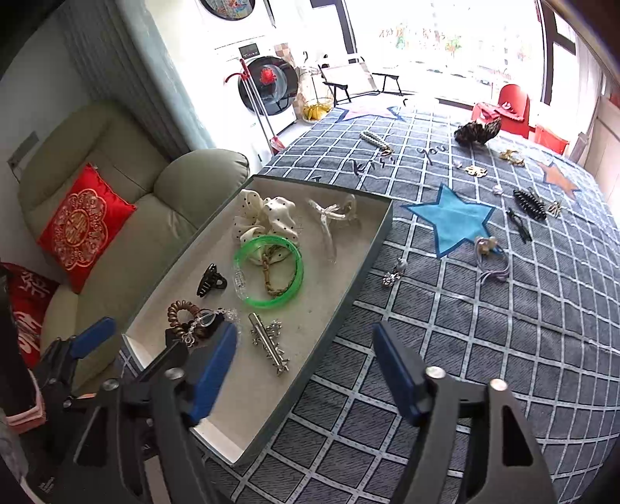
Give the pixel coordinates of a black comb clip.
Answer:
[529,204]

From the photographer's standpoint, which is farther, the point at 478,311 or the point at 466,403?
the point at 478,311

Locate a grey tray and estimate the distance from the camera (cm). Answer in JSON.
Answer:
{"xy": [364, 268], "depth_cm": 21.1}

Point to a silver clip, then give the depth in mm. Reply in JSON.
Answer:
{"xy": [269, 347], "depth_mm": 203}

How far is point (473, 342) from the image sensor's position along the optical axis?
0.167m

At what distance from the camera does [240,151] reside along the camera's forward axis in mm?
1143

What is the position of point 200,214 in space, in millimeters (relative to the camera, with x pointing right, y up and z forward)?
(-259, 128, 552)

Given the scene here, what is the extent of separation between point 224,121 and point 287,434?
122.2 cm

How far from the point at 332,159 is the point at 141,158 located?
92.7 cm

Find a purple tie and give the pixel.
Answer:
(492, 258)

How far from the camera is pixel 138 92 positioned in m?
0.605

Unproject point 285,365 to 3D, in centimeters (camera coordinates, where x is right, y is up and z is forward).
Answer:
(-1.6, -8.7, 19.5)

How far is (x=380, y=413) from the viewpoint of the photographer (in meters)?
0.157

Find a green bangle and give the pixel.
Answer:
(297, 285)

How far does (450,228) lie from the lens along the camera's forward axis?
242mm

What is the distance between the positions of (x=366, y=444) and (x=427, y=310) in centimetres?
13.0

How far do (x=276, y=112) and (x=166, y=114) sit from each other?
1.119 meters

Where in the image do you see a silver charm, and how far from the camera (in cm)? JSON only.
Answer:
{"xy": [393, 277], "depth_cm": 22.3}

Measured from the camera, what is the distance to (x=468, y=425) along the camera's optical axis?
0.415 ft

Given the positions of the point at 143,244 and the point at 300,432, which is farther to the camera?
the point at 143,244

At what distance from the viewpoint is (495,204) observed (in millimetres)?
244

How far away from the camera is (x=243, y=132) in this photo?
1127 millimetres
